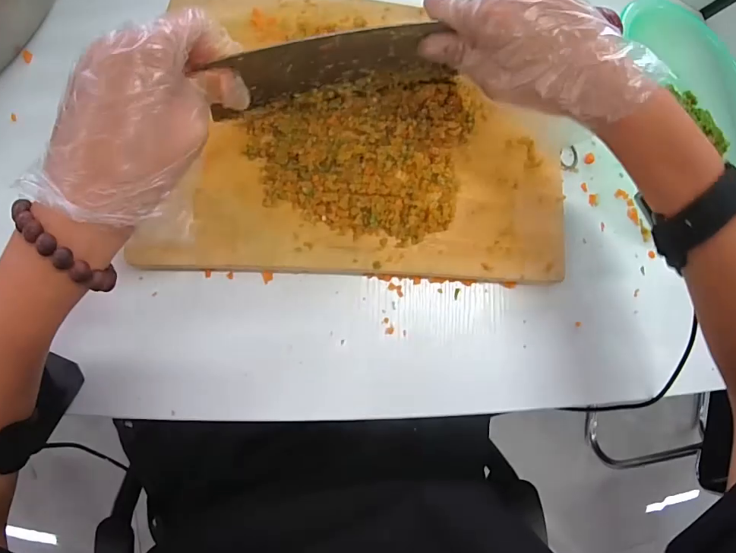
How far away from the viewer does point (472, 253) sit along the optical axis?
0.32m

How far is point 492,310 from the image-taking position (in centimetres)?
33.8

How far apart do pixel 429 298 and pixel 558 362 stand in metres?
0.12

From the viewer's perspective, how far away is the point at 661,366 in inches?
14.66

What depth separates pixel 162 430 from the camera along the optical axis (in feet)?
1.38

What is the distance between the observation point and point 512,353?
1.107 ft

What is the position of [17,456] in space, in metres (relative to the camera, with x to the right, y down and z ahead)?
(-0.210, 0.098, 0.203)

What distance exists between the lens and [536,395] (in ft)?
1.12

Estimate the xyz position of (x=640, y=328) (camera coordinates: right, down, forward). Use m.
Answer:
(0.244, 0.041, 0.366)

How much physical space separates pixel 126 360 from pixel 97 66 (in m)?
0.20

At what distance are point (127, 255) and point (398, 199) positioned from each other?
18.4cm

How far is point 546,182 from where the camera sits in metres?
0.34

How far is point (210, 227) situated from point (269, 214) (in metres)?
0.04

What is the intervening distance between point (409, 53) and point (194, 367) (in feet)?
0.81

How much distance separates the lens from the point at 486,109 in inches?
13.14

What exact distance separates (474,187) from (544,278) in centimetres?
8.5

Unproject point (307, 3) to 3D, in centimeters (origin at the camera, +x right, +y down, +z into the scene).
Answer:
(-4.8, -21.4, 31.8)

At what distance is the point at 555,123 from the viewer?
1.140 feet
